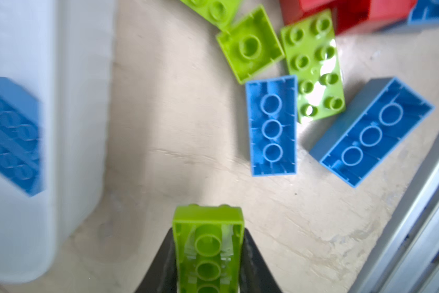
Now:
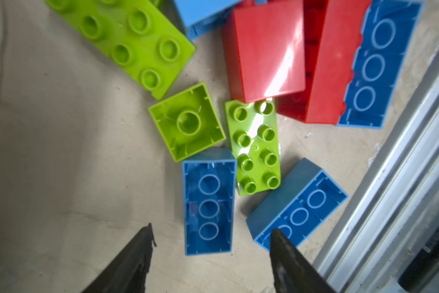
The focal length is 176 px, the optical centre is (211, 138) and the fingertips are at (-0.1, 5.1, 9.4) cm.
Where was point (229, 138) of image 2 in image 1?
[287, 64]
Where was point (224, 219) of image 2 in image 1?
[287, 140]
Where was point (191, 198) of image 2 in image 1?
[254, 119]
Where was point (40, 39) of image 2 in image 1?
[137, 9]
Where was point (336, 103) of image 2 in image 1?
out of view
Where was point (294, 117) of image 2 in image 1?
[355, 25]
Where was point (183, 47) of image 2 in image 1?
out of view
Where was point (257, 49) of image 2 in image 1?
out of view
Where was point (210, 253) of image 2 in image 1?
[275, 175]
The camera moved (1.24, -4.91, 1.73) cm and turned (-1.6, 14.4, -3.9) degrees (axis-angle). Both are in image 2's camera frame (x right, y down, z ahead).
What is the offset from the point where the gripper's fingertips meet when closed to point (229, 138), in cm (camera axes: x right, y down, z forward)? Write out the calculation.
Same point in image 1: (287, 64)
Lens distortion: small
Without the rotation = (287, 64) rotated by (1.6, -14.4, 3.9) degrees = (244, 67)
Parallax in y = 67 - 138 = -71 px
Pixels from centre = 67 - 138 = -71 px
Depth = (focal length · move down - pixels from centre · move ahead) / parallax = (176 · (-4.91) - (-71) · 1.73) / (-71) = (-864.16 - (-122.83)) / (-71) = -741.33 / (-71) = 10.4 cm
Right of the camera = (x - centre x) · depth / focal length = (229 - 211) · 10.4 / 176 = 1.1 cm
Down from the camera = (y - centre y) · depth / focal length = (138 - 138) · 10.4 / 176 = 0.0 cm
Offset = (right, down, depth) - fingertips = (1.1, 0.0, 10.4) - (-0.1, 5.1, 9.4) = (1.2, -5.1, 1.0) cm
Would the fingertips close on that exact spot? no
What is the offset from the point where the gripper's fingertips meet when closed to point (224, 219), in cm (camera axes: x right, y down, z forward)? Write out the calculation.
Same point in image 1: (287, 140)
Lens distortion: small
Without the rotation = (287, 140) rotated by (1.6, -14.4, 3.9) degrees = (239, 138)
Parallax in y = 138 - 219 = -81 px
Pixels from centre = 138 - 138 = 0 px
Depth = (focal length · move down - pixels from centre · move ahead) / parallax = (176 · (-4.91) - 0 · 1.73) / (-81) = (-864.16 - 0) / (-81) = -864.16 / (-81) = 10.7 cm
Right of the camera ≈ 0.8 cm
Down from the camera ≈ 4.7 cm
Offset = (right, down, depth) - fingertips = (0.8, 4.7, 10.7) - (-0.1, 5.1, 9.4) = (0.9, -0.4, 1.3) cm
Would the fingertips close on that exact spot? maybe
